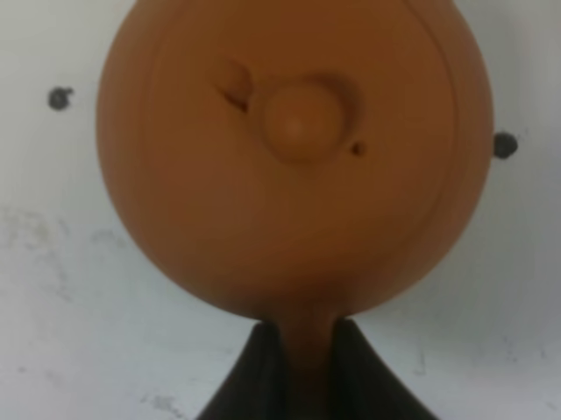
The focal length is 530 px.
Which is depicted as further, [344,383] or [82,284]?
[82,284]

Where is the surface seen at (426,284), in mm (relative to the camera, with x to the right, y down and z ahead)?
(46, 24, 173)

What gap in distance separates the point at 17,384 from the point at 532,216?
0.190 m

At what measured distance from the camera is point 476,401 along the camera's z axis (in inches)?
6.61

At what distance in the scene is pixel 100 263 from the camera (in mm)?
195

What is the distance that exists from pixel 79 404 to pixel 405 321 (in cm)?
12.0

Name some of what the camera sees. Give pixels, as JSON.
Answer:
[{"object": "knobbed lid", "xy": [302, 122]}]

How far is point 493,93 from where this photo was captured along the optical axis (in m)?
0.171

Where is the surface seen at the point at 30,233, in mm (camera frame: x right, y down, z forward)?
(-94, 8, 202)

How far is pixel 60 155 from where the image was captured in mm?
201

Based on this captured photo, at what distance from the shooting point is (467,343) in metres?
0.169

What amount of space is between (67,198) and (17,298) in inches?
1.67

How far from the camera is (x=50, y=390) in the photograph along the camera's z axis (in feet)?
0.647

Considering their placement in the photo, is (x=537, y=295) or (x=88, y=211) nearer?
(x=537, y=295)

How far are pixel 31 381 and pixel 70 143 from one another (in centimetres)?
8.9

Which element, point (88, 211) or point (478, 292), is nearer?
point (478, 292)

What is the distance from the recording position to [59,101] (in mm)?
202

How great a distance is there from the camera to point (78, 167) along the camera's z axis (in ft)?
0.653
